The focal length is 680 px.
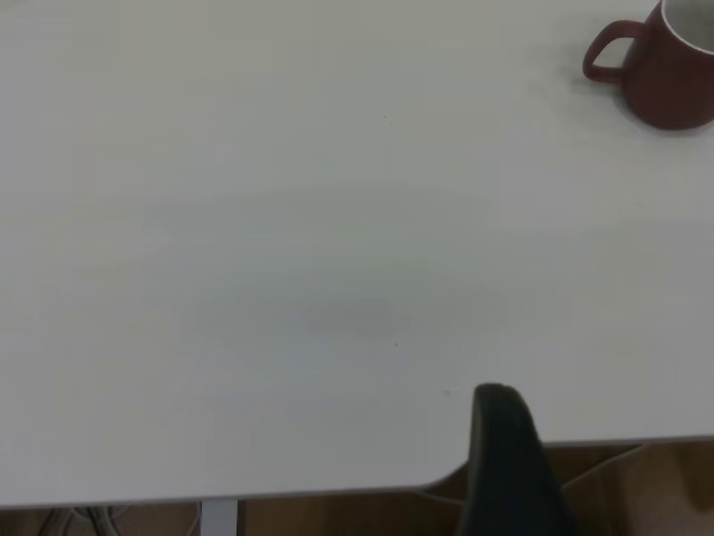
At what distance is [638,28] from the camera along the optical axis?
1.737ft

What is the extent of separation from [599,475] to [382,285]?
928mm

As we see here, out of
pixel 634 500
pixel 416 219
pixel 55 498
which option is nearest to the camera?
pixel 55 498

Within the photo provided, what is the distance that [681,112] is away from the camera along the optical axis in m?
0.543

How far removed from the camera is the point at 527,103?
1.905ft

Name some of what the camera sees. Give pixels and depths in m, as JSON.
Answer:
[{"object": "red cup", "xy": [669, 72], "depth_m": 0.517}]

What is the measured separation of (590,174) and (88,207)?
1.304ft

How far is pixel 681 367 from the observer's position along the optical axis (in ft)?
1.585

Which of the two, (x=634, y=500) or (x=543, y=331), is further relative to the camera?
(x=634, y=500)

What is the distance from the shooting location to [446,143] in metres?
0.564

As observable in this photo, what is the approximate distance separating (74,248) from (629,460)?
1089 millimetres

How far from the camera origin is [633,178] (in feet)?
1.803

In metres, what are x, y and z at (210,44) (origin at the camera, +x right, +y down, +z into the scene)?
(-0.136, -0.205, 0.607)

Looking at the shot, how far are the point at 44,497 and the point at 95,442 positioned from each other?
44mm

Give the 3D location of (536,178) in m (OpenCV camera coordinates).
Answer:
(0.137, -0.079, 0.550)

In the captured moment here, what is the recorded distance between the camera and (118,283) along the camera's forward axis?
0.509 meters

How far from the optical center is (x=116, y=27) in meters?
0.614

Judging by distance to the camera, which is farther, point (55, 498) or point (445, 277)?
point (445, 277)
